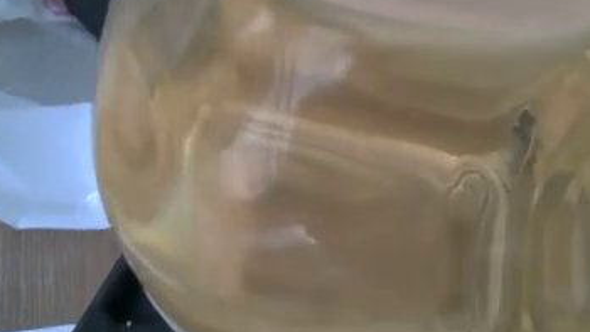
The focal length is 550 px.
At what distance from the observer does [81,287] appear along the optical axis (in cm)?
24.5

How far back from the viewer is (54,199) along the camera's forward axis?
20.4cm

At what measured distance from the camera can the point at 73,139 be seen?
22.5 centimetres

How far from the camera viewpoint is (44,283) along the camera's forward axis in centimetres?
23.3

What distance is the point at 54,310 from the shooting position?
0.231m

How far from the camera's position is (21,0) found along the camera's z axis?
0.915ft
